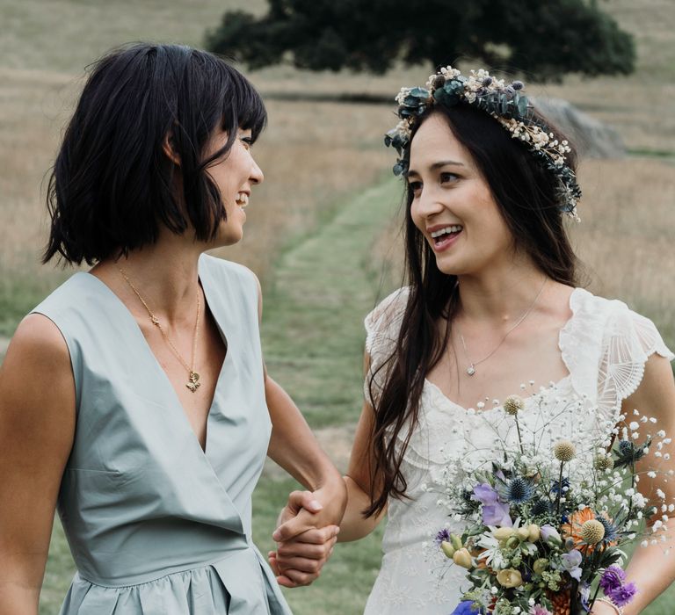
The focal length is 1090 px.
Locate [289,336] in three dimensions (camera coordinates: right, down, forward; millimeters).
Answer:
(-459, 273, 10430)

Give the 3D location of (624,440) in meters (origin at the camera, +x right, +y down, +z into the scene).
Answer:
(0.61, 0.28, 2.30)

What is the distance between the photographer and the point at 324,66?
49.9 m

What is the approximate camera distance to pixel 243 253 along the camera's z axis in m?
13.0

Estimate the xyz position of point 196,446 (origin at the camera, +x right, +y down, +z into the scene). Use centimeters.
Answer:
(-31, 31, 239)

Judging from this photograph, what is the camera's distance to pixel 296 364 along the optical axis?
950 centimetres

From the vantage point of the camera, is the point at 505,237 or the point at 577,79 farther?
the point at 577,79

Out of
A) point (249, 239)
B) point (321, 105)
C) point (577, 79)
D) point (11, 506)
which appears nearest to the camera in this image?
point (11, 506)

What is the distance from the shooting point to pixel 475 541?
2.24 metres

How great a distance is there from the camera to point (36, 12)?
62594 mm

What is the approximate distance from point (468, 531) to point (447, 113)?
1.25 metres

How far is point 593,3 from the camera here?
50.9 m

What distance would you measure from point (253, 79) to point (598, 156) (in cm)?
3047

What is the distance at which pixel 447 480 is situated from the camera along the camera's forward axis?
7.73 ft

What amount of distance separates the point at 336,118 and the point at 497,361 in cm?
3261

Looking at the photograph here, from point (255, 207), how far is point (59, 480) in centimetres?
1502

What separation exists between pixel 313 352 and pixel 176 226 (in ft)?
24.2

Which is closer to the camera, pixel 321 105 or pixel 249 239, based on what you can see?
pixel 249 239

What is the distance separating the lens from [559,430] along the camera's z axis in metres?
2.54

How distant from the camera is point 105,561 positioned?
7.66 feet

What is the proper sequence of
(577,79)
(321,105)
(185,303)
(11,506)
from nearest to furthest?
1. (11,506)
2. (185,303)
3. (321,105)
4. (577,79)

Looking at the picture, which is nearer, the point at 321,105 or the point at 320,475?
the point at 320,475

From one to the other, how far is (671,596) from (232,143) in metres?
3.95
